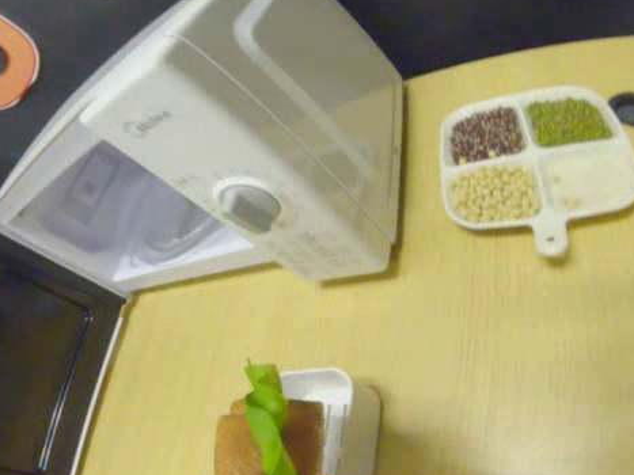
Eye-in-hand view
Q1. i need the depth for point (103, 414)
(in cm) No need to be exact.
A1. 47

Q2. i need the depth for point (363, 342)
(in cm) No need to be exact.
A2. 31

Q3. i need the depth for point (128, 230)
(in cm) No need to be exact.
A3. 59

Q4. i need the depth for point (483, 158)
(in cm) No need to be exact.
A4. 34

